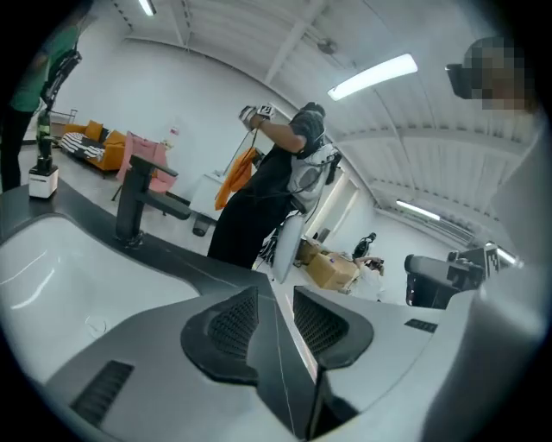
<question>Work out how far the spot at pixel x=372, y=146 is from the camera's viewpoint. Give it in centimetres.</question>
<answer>225 cm</answer>
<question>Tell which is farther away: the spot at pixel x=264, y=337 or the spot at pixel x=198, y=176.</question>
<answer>The spot at pixel x=198, y=176</answer>
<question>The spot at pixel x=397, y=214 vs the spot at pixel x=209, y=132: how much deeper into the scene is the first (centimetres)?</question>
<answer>155 cm</answer>
